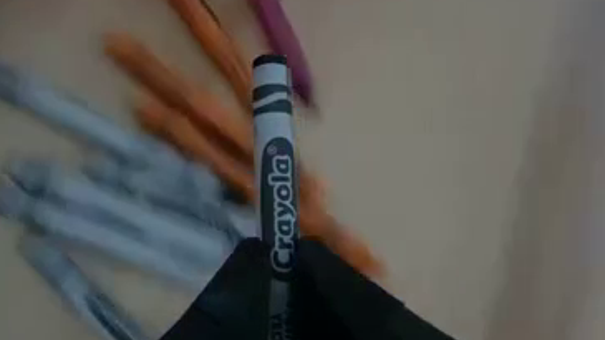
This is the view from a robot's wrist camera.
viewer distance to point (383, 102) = 0.193 meters
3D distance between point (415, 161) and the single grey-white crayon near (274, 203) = 0.100 meters
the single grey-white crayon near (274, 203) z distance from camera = 0.099 meters
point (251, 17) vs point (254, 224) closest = point (254, 224)
